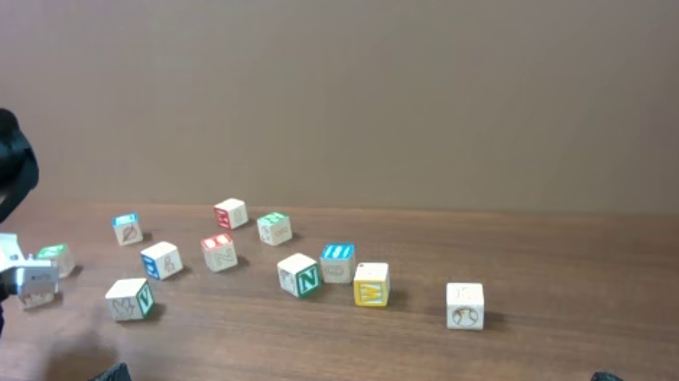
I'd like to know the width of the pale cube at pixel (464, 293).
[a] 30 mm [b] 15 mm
a
